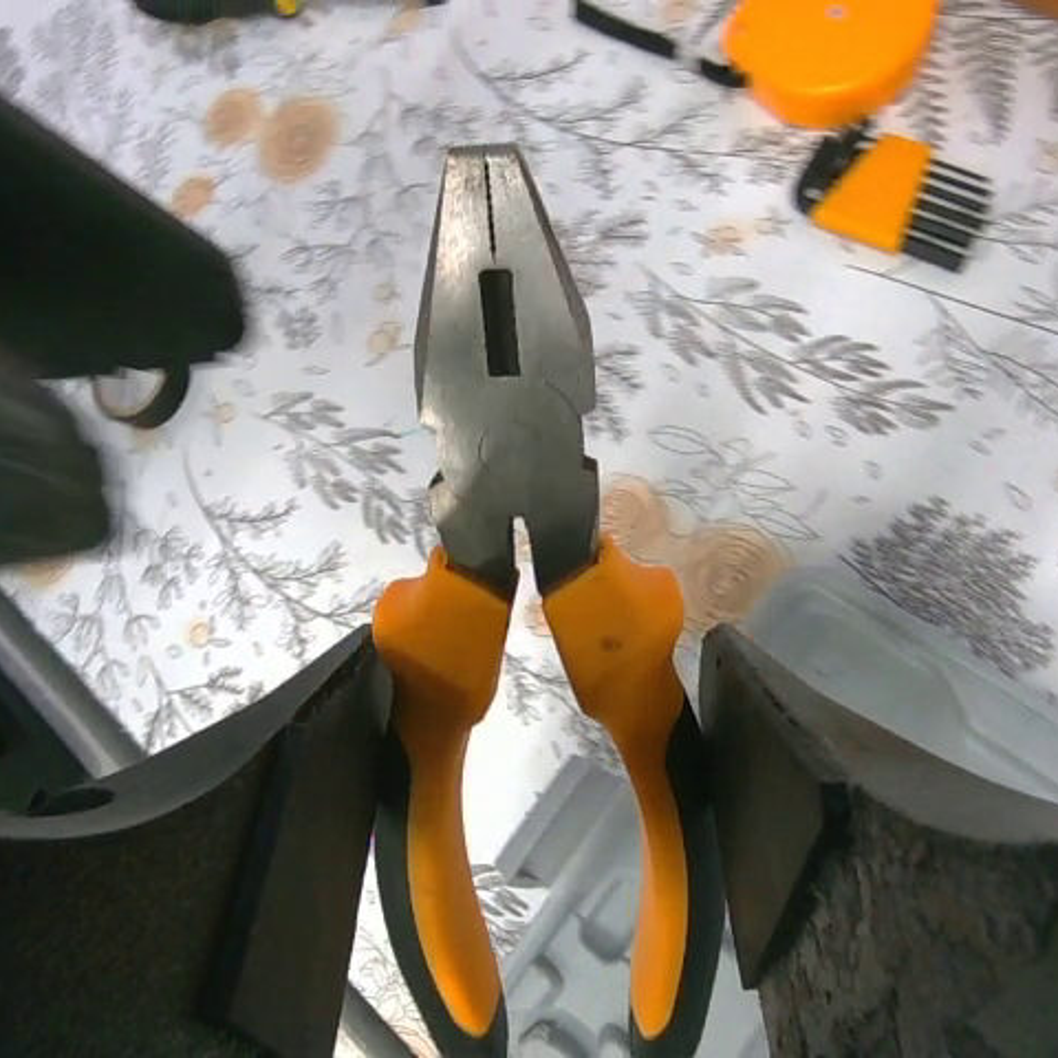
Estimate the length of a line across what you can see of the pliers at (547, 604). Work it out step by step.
True size ~ 4.4 cm
Opposite edges: (373, 624), (678, 590)
Apparent size = sqrt((678 - 373)**2 + (624 - 590)**2) = 307 px
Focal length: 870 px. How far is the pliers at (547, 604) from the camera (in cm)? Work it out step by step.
Depth = focal length * true size / apparent size = 870 * 4.4 / 307 = 12.5 cm
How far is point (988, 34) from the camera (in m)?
0.269
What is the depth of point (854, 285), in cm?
27.0
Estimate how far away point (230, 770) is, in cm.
8.3
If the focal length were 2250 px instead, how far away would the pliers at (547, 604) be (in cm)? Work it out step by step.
Depth = focal length * true size / apparent size = 2250 * 4.4 / 307 = 32.2 cm
